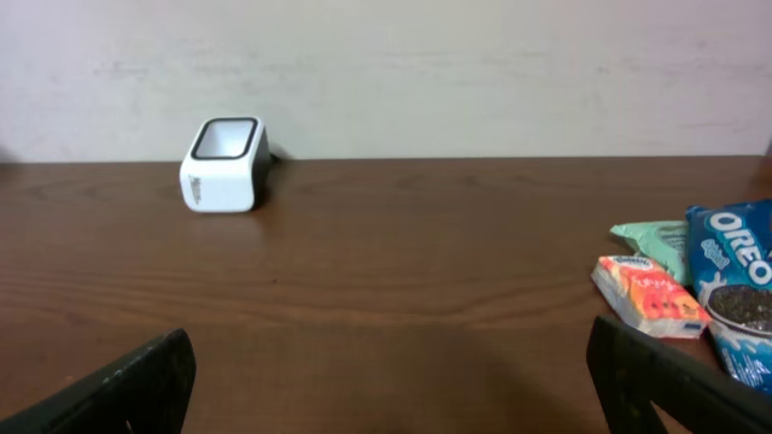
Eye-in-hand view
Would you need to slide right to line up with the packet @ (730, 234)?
yes
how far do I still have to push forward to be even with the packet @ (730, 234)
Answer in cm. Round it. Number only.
23
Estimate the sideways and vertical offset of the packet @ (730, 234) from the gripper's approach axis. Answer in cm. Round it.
right by 30; down by 8
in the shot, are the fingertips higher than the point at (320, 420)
yes
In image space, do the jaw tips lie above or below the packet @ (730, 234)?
below
